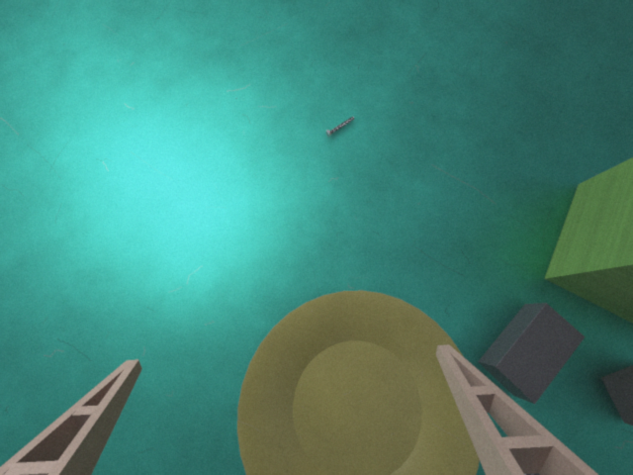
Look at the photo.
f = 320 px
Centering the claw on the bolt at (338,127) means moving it 3.4 cm right and 5.6 cm up.
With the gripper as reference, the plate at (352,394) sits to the right.
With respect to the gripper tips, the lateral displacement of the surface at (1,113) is 24.6 cm left.
